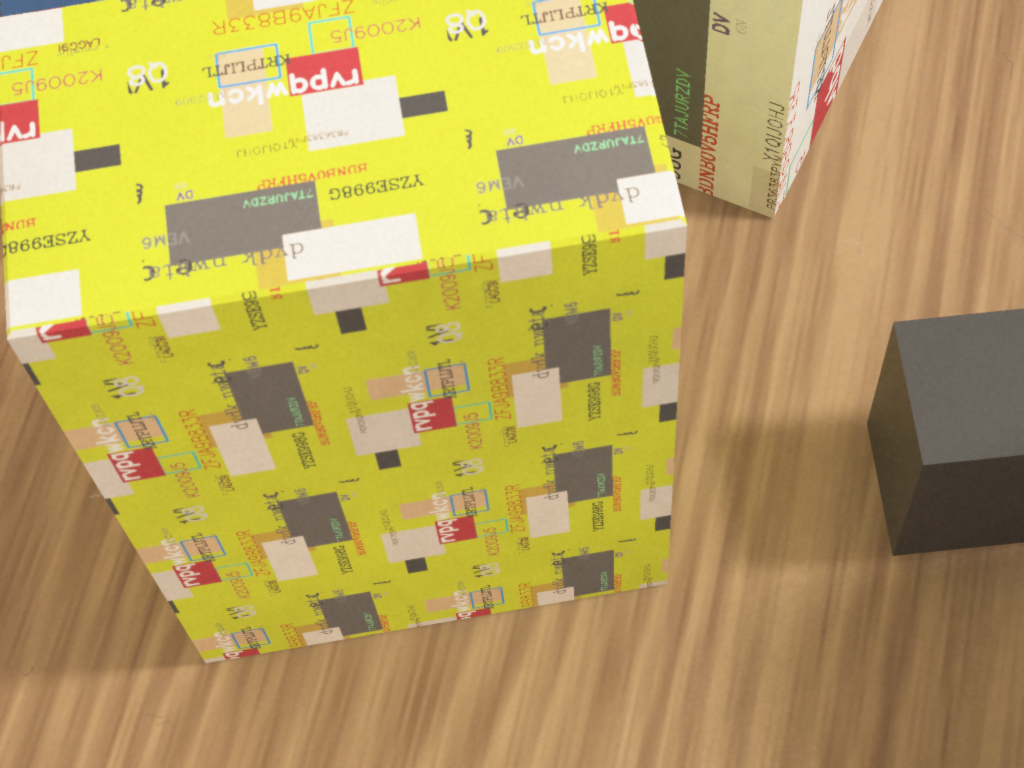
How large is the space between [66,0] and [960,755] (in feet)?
0.952

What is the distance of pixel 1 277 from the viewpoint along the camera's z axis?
45.2cm

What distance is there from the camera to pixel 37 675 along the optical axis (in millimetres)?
406

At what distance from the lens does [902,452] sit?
1.264 feet

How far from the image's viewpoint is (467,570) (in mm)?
382

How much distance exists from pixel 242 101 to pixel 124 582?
0.158 m

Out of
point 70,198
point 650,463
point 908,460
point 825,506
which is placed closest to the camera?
point 70,198

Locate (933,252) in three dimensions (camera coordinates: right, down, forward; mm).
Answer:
(99, -31, 442)

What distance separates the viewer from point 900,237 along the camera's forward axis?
0.444 m

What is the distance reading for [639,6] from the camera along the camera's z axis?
0.401m

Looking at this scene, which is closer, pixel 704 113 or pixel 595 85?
pixel 595 85

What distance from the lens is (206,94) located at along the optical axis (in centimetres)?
29.1

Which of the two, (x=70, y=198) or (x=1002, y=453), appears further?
(x=1002, y=453)

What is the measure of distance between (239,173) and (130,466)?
0.060m

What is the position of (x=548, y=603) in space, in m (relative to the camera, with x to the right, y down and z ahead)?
(0.008, 0.047, 0.406)

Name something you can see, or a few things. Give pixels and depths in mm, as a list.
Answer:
- box (351, 300): 280 mm

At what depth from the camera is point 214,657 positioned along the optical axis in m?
0.402

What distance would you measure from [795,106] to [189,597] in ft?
0.552
